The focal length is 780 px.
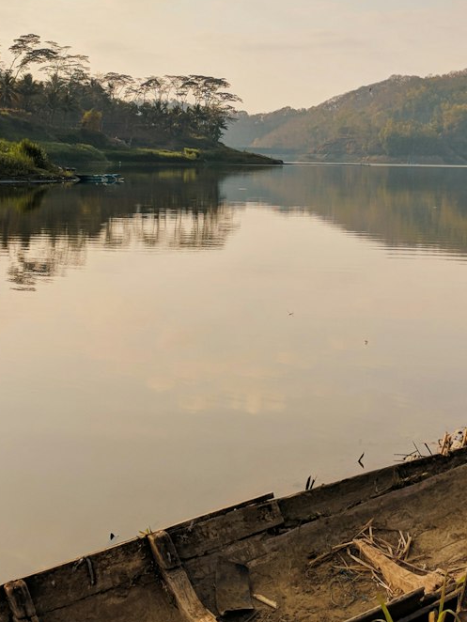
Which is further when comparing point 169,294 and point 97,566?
point 169,294

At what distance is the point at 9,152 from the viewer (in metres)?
58.3

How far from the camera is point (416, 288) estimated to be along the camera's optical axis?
1915cm

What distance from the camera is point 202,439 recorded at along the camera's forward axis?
960cm

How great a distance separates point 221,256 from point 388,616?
20.4 metres

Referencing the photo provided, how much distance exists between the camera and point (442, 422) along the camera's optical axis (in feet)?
33.4

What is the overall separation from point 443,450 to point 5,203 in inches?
1365

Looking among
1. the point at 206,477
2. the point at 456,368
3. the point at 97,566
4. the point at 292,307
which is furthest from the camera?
the point at 292,307

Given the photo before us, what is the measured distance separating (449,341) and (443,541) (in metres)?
8.43

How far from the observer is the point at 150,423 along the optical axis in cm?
1009

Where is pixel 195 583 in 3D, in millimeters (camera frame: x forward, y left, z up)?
(5454, 222, -1708)

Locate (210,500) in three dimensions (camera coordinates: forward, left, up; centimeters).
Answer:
(804, 19, -177)

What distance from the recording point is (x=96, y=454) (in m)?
9.11

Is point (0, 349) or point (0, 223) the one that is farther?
point (0, 223)

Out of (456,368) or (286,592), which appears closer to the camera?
(286,592)

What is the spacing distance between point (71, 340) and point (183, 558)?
8.83 metres

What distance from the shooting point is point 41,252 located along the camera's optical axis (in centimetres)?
2391

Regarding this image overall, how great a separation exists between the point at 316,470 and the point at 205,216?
97.8 feet

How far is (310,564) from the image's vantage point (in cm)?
583

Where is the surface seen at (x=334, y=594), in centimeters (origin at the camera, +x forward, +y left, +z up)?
(552, -68, -182)

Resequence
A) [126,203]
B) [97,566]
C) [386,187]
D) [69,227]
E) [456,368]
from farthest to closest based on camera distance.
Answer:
1. [386,187]
2. [126,203]
3. [69,227]
4. [456,368]
5. [97,566]

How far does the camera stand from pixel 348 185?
248ft

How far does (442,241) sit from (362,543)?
25.1 metres
